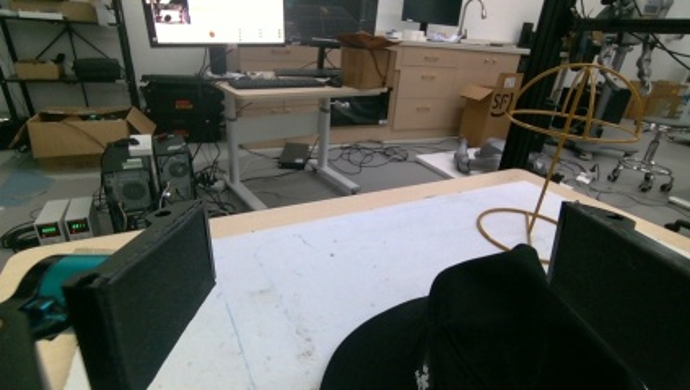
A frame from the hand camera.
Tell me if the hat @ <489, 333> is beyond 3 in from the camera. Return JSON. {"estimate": true}
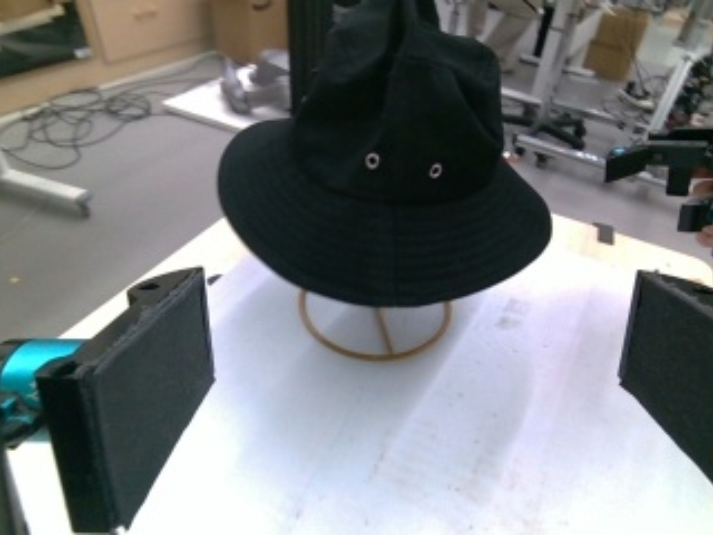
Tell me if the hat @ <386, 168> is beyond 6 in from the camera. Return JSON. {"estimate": true}
